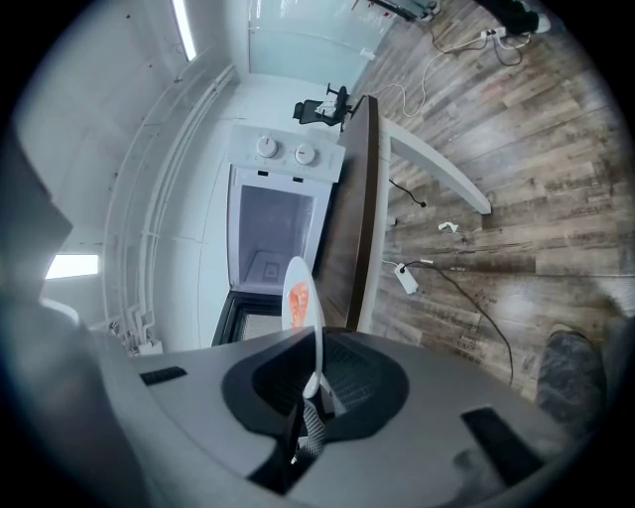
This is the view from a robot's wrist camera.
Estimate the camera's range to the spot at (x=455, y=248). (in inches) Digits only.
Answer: 24.5
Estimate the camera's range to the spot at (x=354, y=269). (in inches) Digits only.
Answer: 9.0
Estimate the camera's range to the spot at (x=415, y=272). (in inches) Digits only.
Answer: 34.3
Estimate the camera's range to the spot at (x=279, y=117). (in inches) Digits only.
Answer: 89.9
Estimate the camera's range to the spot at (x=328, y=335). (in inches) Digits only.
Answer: 3.7
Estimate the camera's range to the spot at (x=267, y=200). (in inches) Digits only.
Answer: 21.3
